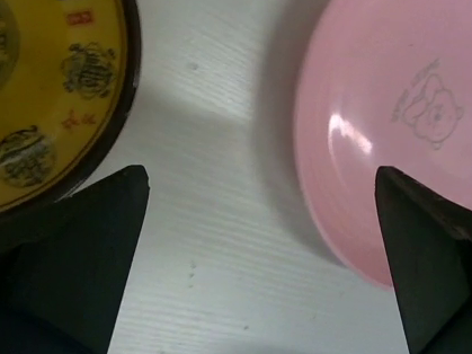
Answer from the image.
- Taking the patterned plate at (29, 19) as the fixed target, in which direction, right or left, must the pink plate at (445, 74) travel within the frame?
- Left
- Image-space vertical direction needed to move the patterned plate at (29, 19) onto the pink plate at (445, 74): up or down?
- Down
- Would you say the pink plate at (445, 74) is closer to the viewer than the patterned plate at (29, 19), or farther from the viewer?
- Farther
